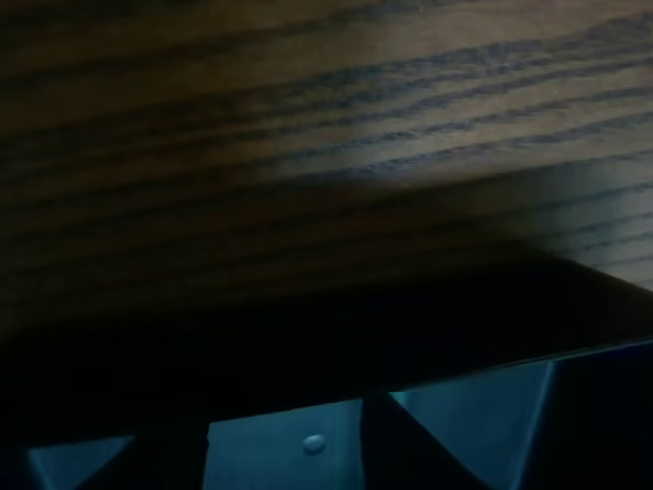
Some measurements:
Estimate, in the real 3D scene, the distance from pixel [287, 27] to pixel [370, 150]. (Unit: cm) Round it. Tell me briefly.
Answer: Straight-line distance, pixel [287, 27] to pixel [370, 150]: 3 centimeters.
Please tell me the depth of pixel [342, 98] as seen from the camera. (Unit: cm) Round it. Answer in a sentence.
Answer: In this image, the depth of pixel [342, 98] is roughly 10 centimeters.
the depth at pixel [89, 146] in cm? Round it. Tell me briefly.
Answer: By my estimate, pixel [89, 146] is 9 centimeters from the camera.
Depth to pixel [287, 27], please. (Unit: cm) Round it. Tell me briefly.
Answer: Measured from the camera, pixel [287, 27] is 9 centimeters away.
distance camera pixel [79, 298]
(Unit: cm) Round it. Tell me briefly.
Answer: The depth of pixel [79, 298] is 10 centimeters.
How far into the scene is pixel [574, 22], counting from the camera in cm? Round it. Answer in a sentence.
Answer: From the viewpoint of this photo, pixel [574, 22] is 11 centimeters away.
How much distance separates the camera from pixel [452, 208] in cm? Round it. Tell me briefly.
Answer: Pixel [452, 208] is at a depth of 12 centimeters.
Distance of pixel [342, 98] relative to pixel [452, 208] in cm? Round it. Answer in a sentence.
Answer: Pixel [342, 98] lies at a distance from pixel [452, 208] of about 4 centimeters.
